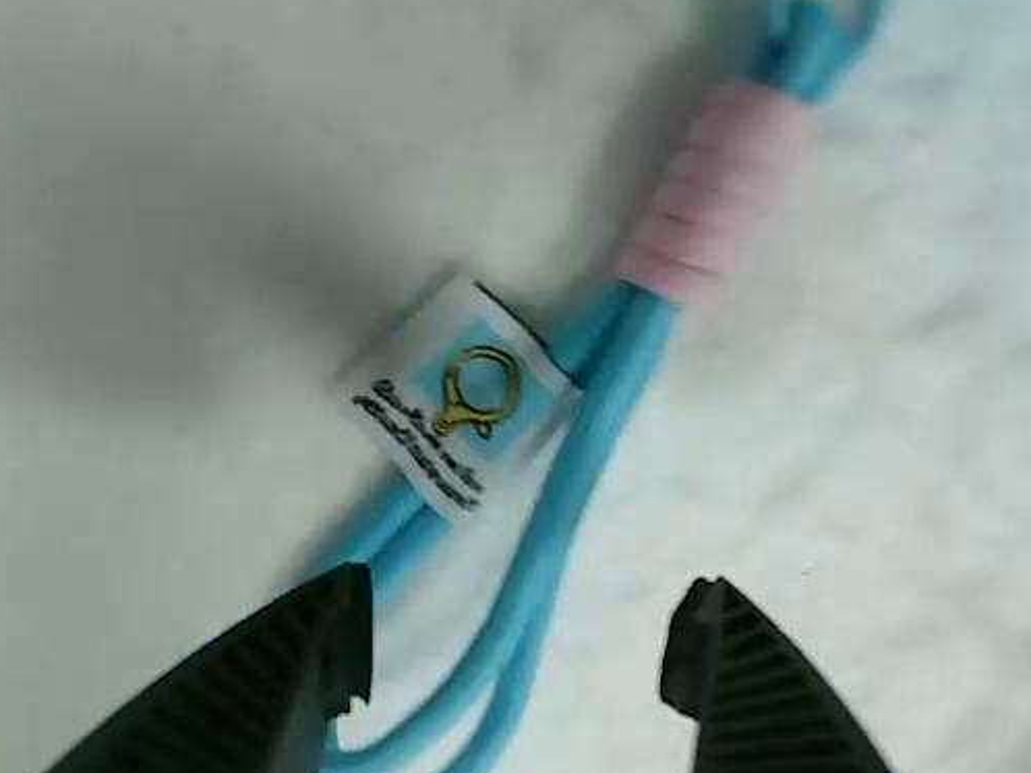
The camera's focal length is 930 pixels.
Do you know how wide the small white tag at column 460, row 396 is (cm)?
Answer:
Looks like 2.9 cm.
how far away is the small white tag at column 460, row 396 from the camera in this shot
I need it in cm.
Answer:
I'd say 14.9 cm.
